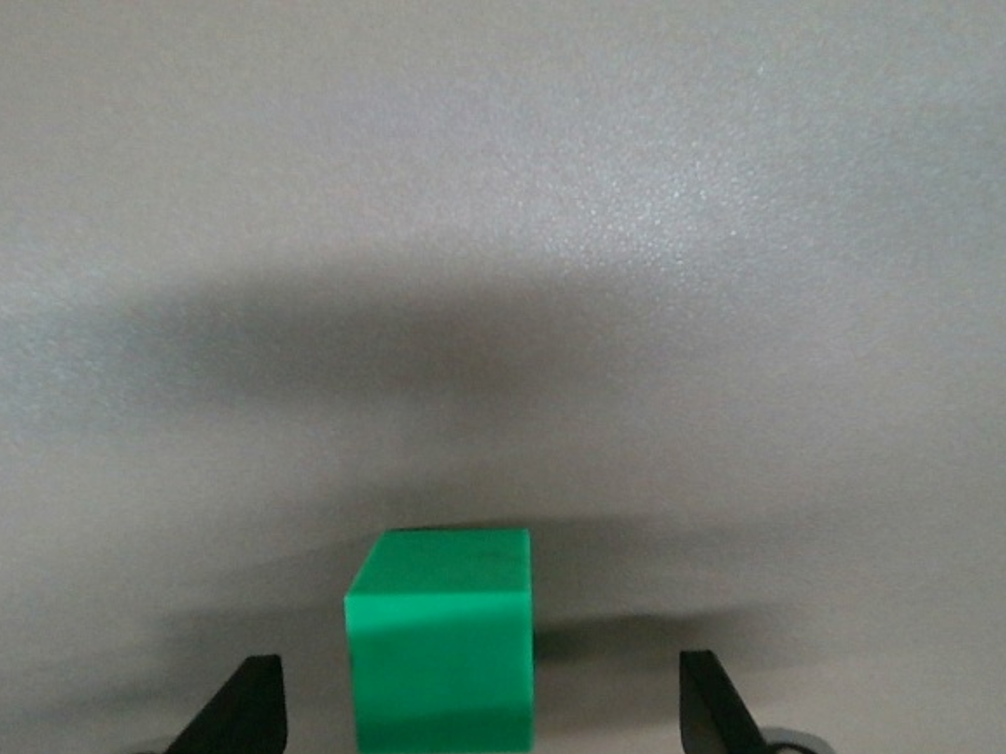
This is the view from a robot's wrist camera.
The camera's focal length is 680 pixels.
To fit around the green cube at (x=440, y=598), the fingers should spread 4 cm.
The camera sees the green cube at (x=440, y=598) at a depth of 13 cm.
